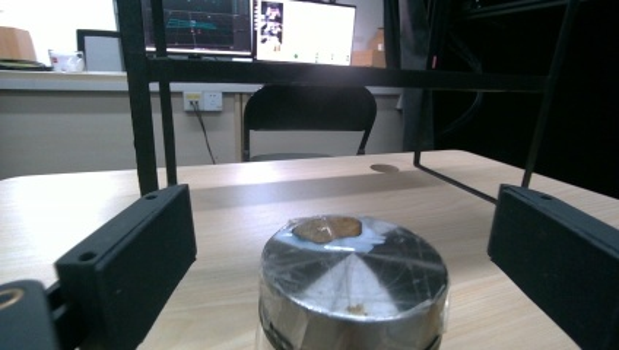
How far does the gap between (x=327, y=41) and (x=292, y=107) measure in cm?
109.3

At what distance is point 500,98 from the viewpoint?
140.7 centimetres

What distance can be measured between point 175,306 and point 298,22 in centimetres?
187.3

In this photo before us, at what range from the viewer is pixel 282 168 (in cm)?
53.2

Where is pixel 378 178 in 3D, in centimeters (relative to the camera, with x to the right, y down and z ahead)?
(11.0, 0.5, 50.4)

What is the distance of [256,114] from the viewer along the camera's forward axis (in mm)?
946

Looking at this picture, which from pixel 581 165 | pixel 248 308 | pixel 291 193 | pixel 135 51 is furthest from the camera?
pixel 581 165

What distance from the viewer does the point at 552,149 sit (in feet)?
3.851

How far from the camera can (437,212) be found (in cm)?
38.5

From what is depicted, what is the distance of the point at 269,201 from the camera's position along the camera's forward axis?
0.397 meters

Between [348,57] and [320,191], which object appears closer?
[320,191]

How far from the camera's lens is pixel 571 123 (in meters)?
1.081

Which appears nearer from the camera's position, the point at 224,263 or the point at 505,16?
the point at 224,263

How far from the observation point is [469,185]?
1.577 feet

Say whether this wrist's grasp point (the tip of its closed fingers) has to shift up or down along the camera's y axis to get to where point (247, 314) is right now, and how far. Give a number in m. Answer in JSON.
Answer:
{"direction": "down", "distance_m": 0.084}

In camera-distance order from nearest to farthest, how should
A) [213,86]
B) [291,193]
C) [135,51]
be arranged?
[135,51]
[291,193]
[213,86]

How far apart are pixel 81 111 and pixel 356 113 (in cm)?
110.2

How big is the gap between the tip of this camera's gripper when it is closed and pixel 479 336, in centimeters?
15.6

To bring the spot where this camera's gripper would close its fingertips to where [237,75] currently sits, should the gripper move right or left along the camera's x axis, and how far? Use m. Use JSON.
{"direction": "left", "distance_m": 0.059}

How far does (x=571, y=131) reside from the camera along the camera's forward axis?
3.559 feet

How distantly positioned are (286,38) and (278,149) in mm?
728

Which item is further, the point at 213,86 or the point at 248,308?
the point at 213,86

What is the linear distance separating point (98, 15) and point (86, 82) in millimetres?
1829

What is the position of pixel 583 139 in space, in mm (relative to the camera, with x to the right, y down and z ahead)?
(905, -120, 1040)

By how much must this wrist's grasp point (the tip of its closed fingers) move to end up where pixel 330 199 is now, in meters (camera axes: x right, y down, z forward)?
(0.018, 0.023, 0.300)

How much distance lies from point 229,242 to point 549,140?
1.337 m

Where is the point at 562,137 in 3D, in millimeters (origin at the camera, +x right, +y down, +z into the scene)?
(905, -135, 1123)
